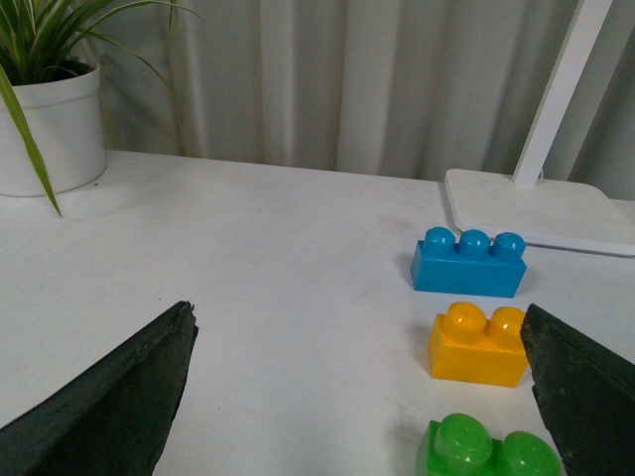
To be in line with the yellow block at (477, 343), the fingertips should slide 101 mm right.
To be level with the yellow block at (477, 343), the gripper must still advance 122 mm.
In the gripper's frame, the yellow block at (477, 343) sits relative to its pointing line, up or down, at 129 mm down.
